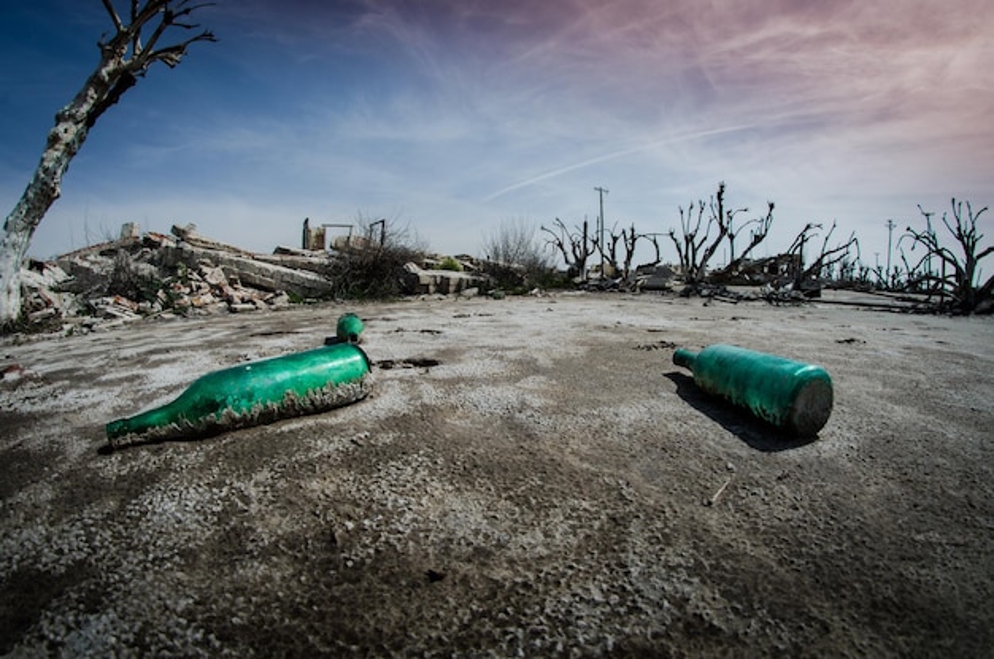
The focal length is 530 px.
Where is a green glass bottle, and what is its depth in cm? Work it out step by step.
Location: (253, 394)
Edge pixels: (107, 435), (367, 366)
Span in pixels = √((367 − 107)² + (435 − 366)²) = 269 px
Real span ≈ 28.0 cm
Distance = focal length × real span / span in pixels = 530 × 28.0 / 269 = 55.2 cm
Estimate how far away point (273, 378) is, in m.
0.550
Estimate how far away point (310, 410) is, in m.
0.573
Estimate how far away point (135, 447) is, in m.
0.525
